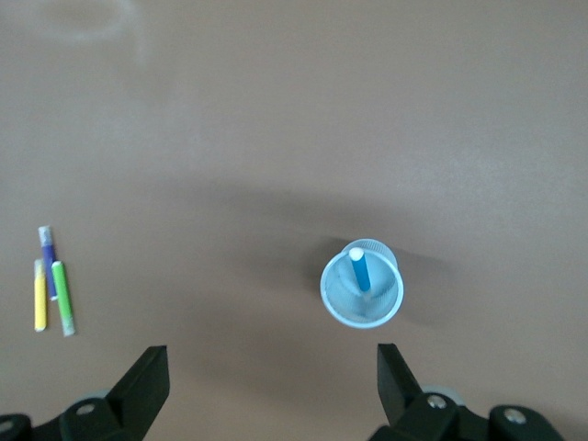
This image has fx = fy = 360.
| closer one (the spot at pixel (161, 137), the light blue cup) | the light blue cup |
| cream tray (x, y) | not visible |
| camera range to the spot at pixel (260, 171) | 518 millimeters |
